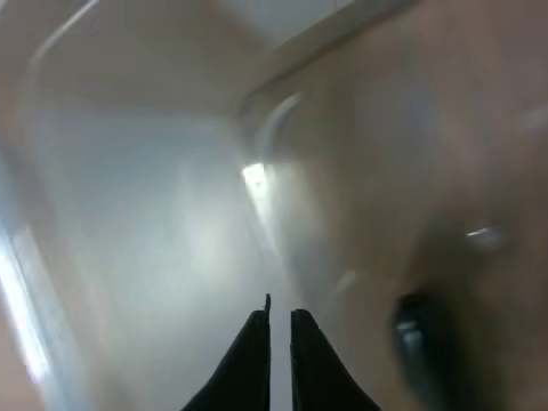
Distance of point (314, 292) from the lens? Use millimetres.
159 mm
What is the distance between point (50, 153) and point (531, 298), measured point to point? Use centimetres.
23.4 cm
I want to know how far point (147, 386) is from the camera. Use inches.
8.0 in
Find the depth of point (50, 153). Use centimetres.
20.3 cm
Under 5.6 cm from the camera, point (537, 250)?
No
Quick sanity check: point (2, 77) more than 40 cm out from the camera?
No
